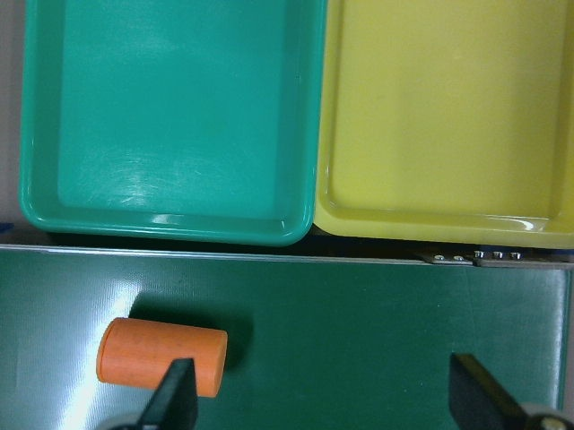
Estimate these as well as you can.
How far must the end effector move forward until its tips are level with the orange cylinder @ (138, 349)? ~0.120 meters
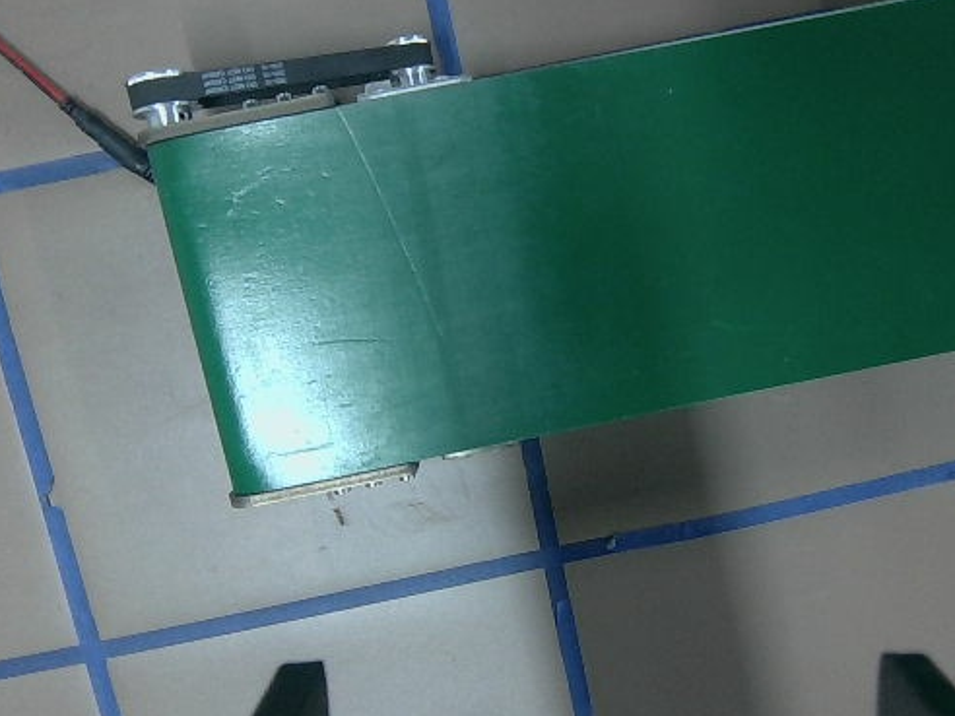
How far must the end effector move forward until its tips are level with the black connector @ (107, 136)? ~0.274 meters
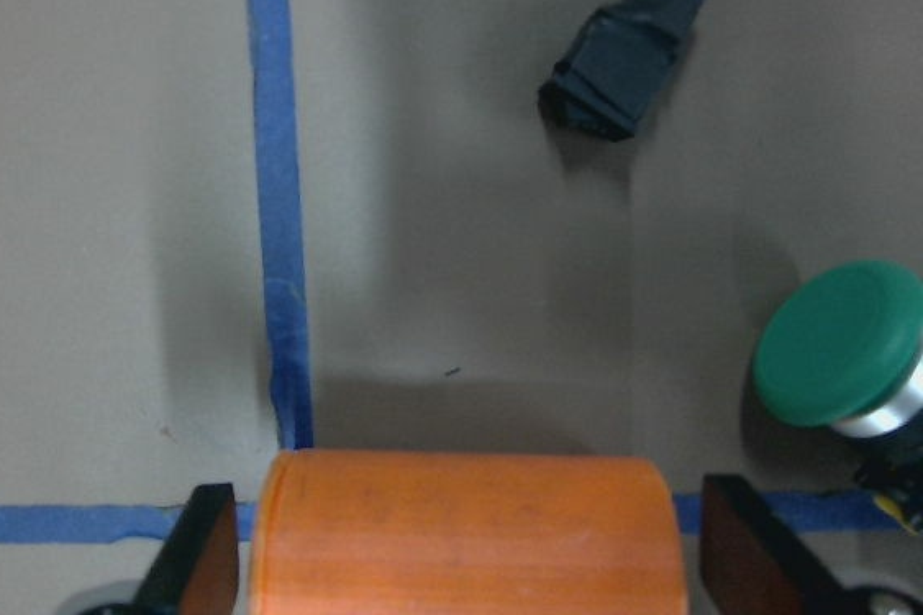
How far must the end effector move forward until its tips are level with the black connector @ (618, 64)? ~0.007 meters
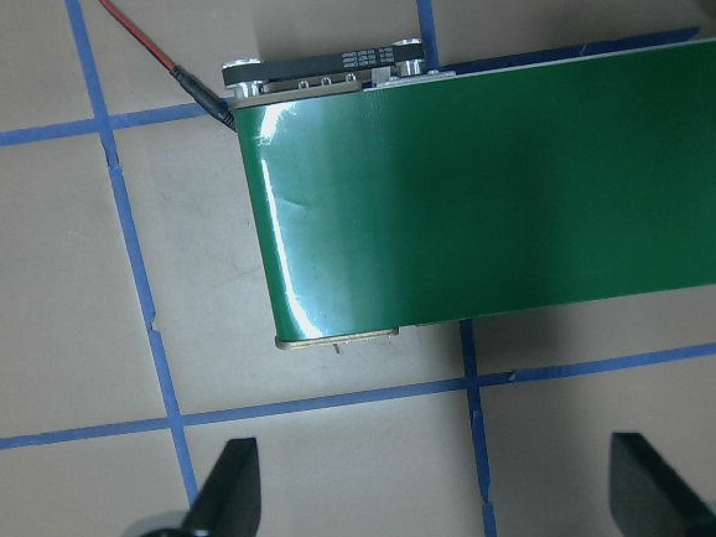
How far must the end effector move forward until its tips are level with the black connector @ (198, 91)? ~0.257 meters
